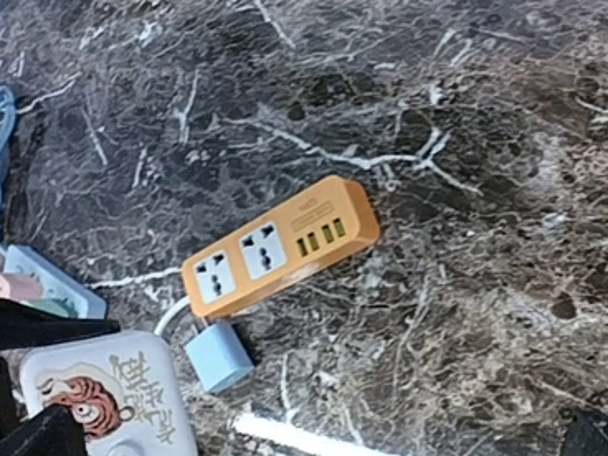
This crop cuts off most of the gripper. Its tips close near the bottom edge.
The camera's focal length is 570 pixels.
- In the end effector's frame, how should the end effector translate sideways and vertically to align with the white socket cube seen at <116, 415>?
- 0.074 m to the left / 0.071 m down
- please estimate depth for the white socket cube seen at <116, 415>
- About 0.178 m
